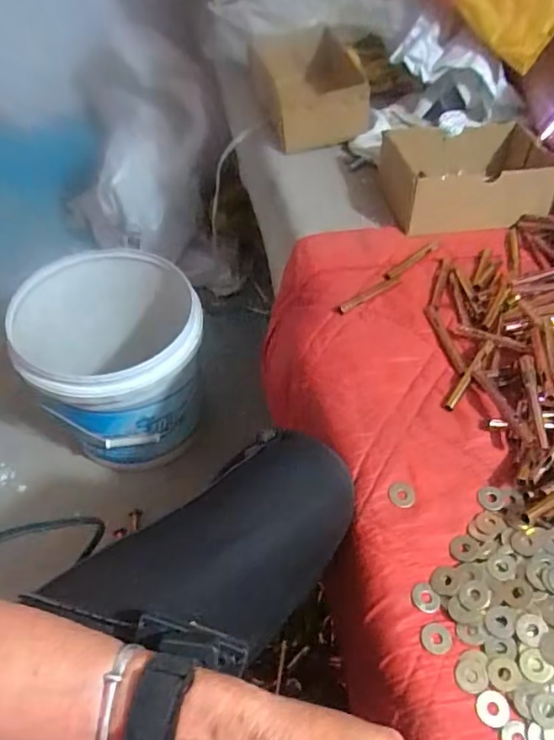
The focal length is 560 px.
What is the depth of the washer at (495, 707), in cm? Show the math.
Endpoints: (492, 690), (492, 729)
Actual size: about 2.5 cm
Size in the image = 729 - 690 = 39 px
Distance from the camera = focal length * actual size / size in the image = 560 * 2.5 / 39 = 35.9 cm
